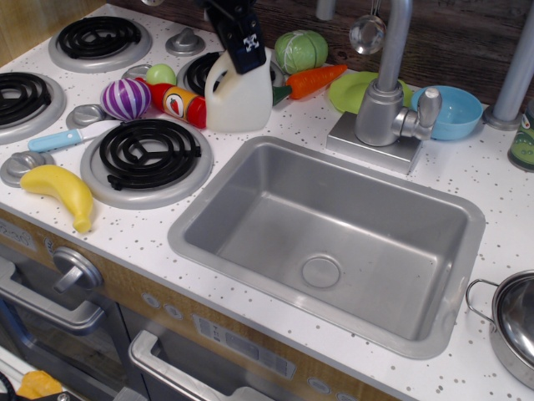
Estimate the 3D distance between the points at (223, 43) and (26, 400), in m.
0.30
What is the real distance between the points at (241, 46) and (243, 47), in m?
0.006
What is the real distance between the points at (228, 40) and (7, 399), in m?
0.27
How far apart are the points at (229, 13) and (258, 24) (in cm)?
2.7
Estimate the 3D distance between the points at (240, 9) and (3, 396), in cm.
28.1
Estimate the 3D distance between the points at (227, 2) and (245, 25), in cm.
2.9
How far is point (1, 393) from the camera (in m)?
0.27
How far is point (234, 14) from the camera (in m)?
0.36
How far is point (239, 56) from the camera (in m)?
0.40
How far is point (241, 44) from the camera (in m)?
0.38
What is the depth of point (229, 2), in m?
0.37
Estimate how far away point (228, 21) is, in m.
0.39
